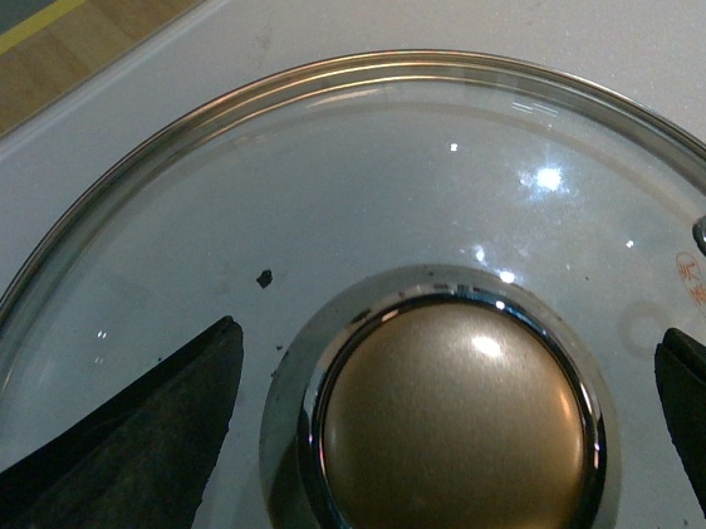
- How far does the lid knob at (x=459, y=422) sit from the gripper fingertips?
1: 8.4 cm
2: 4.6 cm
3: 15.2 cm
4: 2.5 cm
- 4
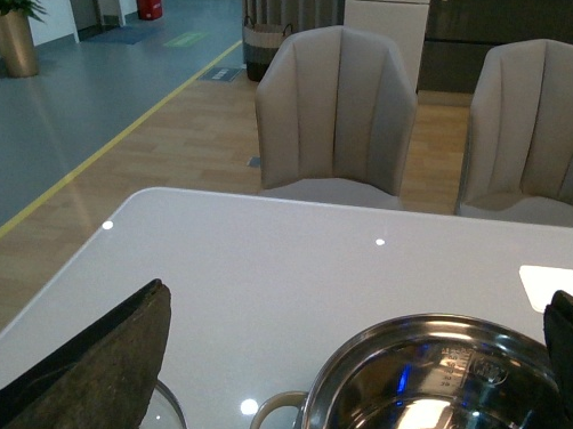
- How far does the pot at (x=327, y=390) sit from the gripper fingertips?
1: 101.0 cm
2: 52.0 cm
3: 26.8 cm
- 3
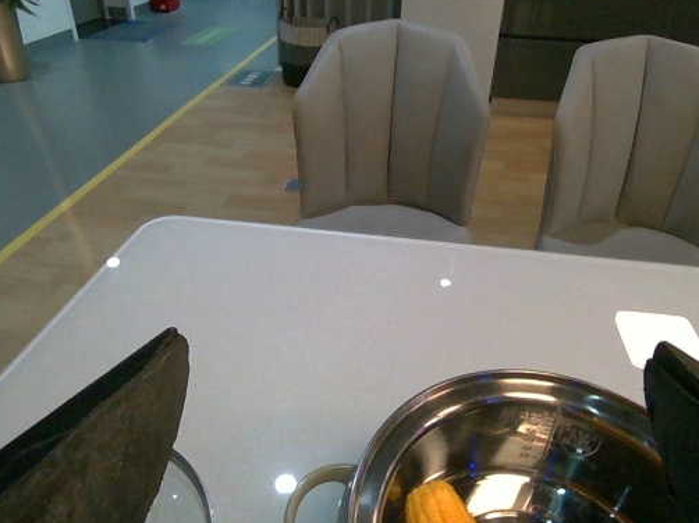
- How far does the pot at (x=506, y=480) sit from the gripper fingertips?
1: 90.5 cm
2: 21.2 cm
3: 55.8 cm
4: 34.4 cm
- 4
